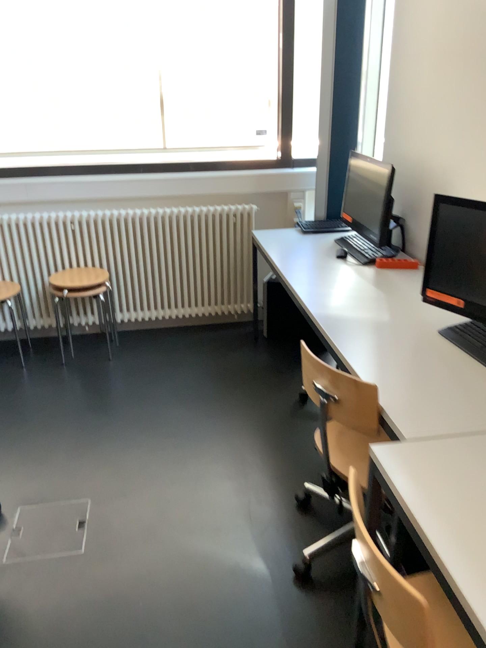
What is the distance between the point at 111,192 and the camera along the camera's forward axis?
3383 mm

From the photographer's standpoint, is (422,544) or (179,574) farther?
(179,574)

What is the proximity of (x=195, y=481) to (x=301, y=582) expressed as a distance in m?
0.66

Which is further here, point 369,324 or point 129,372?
point 129,372

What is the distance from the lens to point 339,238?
303cm

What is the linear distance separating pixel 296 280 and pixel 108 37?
2026mm

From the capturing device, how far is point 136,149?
348 centimetres

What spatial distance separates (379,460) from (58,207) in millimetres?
2754

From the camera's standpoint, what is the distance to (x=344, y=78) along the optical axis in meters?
3.11

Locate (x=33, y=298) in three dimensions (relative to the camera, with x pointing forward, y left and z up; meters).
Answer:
(3.52, 1.36, 0.12)

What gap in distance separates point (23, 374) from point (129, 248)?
1016mm

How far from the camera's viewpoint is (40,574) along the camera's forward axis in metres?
1.86

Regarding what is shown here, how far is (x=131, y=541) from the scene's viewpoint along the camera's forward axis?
1.99 meters

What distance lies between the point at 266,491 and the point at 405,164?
5.74 ft

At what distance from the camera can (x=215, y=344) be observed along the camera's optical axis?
11.5 ft

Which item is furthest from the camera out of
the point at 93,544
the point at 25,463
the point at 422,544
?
the point at 25,463

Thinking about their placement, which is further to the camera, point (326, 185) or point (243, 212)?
point (243, 212)

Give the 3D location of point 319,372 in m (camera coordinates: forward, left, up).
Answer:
(1.65, -0.23, -0.17)

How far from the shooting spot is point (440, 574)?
99 centimetres

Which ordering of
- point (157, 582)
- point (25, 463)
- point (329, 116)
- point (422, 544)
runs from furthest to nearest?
point (329, 116) → point (25, 463) → point (157, 582) → point (422, 544)

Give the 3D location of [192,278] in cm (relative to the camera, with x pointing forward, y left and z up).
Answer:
(366, 34, 26)

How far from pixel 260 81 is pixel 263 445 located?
7.67ft

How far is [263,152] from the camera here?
3609 mm
